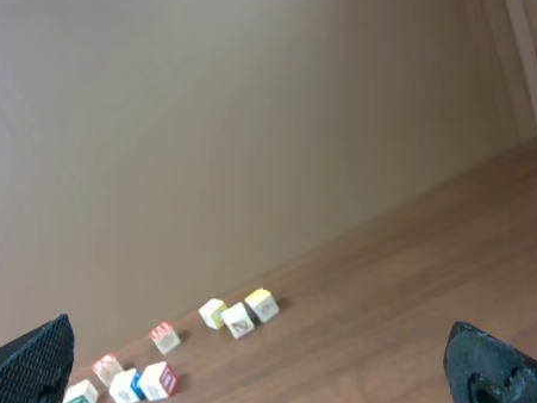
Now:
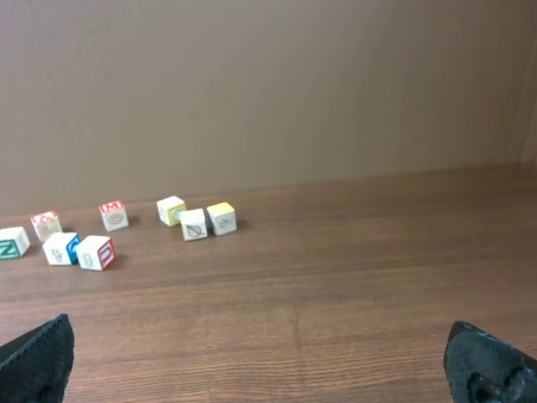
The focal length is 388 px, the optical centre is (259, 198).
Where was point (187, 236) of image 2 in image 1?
[236, 334]
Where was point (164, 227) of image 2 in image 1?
[213, 332]
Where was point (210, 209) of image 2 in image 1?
[248, 300]
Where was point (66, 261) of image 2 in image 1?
[134, 399]
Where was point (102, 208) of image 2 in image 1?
[152, 334]
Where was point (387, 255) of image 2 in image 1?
[427, 285]
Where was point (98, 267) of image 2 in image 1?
[164, 395]
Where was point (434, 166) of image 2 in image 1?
[441, 178]
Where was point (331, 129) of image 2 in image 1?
[331, 183]
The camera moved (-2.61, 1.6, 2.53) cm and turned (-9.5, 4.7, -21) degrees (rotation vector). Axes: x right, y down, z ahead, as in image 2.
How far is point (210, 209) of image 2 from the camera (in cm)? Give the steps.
In image 1: (248, 300)
Lens distortion: small
Corrected for the turn = (248, 300) rotated by (9.5, -4.7, 21) degrees = (194, 219)
Shift in x = 194 - 210 = -16 px
Pixels from centre = 194 - 259 = -65 px
Depth = (focal length · move right - pixels from centre · move ahead) / shift = (388 · (-2.61) - (-65) · 2.53) / (-16) = (-1012.68 - (-164.45)) / (-16) = -848.23 / (-16) = 53.0 cm
